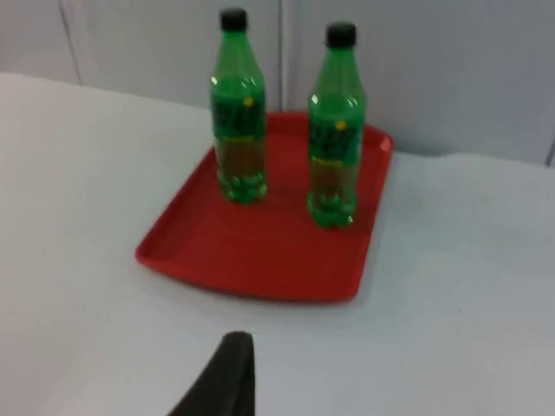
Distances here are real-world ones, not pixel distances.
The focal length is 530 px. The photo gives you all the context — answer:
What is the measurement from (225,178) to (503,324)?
35.6cm

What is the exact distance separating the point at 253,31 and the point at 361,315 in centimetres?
46.2

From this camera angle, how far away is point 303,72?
789 millimetres

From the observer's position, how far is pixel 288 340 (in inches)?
20.24

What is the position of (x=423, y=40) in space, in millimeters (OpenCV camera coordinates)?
(191, -238, 692)

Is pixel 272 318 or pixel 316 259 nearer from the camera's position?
pixel 272 318

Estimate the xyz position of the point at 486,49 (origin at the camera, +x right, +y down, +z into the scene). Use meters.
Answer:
(0.262, -0.218, 0.668)

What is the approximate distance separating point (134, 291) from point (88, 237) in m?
0.120

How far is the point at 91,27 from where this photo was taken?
0.890 metres

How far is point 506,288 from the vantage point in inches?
22.00

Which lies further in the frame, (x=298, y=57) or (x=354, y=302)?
(x=298, y=57)

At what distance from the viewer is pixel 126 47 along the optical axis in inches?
34.95

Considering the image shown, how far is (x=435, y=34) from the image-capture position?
26.82 inches

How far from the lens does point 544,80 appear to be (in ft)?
2.181

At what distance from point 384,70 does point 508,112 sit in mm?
173

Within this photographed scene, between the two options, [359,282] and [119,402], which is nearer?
[119,402]

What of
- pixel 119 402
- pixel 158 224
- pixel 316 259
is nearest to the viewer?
pixel 119 402

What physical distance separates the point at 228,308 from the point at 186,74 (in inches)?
18.75

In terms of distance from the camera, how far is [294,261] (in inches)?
23.47

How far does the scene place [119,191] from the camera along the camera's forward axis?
721mm

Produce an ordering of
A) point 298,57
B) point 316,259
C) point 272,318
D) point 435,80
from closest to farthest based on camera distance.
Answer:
point 272,318 < point 316,259 < point 435,80 < point 298,57

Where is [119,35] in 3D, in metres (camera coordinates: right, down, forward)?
(-0.259, -0.309, 0.878)

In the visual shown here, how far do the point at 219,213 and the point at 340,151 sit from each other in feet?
0.611
